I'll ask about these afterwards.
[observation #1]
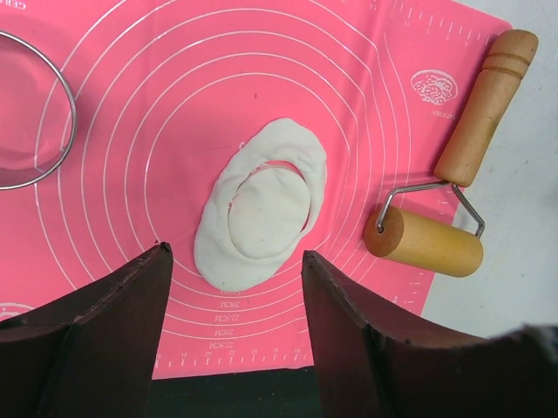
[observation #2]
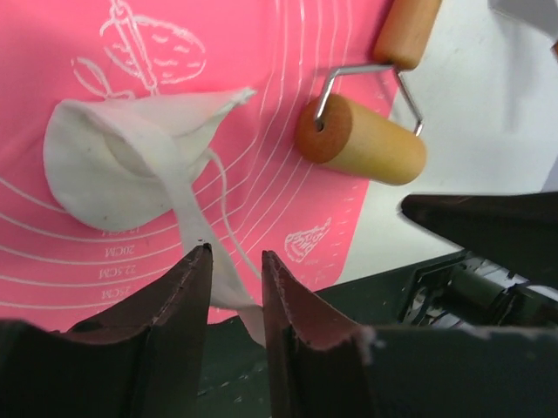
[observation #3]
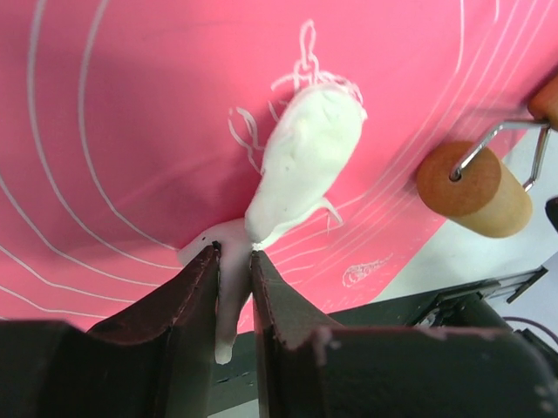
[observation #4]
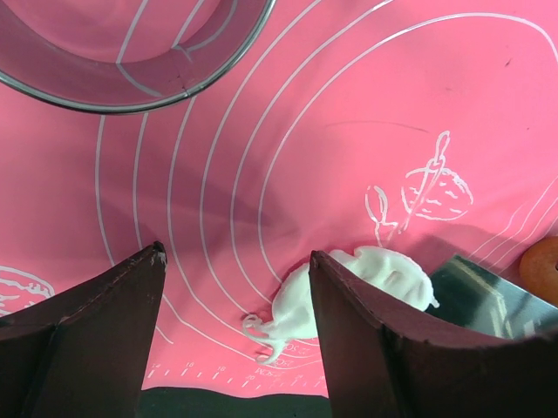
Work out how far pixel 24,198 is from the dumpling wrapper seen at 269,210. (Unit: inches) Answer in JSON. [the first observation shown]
{"result_in": 5.9}
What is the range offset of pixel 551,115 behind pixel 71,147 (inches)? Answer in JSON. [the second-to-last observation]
{"result_in": 4.3}
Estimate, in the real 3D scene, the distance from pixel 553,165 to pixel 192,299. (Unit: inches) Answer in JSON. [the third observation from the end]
{"result_in": 29.6}
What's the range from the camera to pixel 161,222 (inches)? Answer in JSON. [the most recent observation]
{"result_in": 5.5}
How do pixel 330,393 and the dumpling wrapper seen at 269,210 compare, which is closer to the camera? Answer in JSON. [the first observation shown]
{"result": "pixel 330,393"}
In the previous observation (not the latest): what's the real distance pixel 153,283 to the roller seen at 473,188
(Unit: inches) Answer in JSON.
{"result_in": 6.3}
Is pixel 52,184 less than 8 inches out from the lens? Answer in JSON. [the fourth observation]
{"result": true}
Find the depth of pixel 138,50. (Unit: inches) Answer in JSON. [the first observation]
{"result_in": 7.9}
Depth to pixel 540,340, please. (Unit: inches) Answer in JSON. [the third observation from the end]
{"result_in": 1.4}
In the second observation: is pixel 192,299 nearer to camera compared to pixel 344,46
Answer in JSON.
{"result": true}
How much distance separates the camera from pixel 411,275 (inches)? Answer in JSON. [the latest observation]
{"result_in": 6.7}
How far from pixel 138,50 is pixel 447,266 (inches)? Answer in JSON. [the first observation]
{"result_in": 10.5}
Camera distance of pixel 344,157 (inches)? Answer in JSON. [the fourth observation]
{"result_in": 5.9}
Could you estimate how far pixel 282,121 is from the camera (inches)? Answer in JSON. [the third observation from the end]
{"result_in": 8.7}
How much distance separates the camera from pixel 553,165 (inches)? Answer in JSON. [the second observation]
{"result_in": 26.3}
